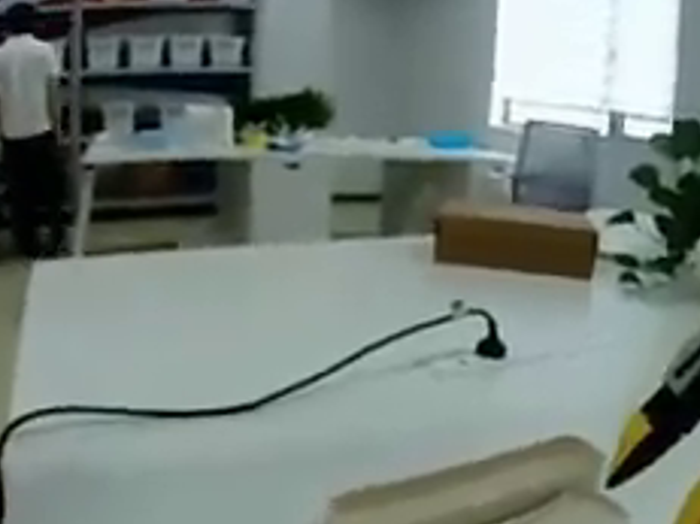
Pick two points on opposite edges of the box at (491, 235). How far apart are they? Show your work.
Actual size ~ 29.9 cm
Endpoints: (434, 229), (594, 247)
Size in the image = sqrt((594 - 434)**2 + (247 - 229)**2) = 161 px
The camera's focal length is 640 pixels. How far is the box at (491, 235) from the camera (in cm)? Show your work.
Depth = focal length * actual size / size in the image = 640 * 29.9 / 161 = 118.9 cm
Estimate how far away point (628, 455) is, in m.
0.345
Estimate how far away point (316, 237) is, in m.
3.174
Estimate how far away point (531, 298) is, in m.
0.999
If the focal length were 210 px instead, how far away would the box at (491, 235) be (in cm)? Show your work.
Depth = focal length * actual size / size in the image = 210 * 29.9 / 161 = 39.0 cm
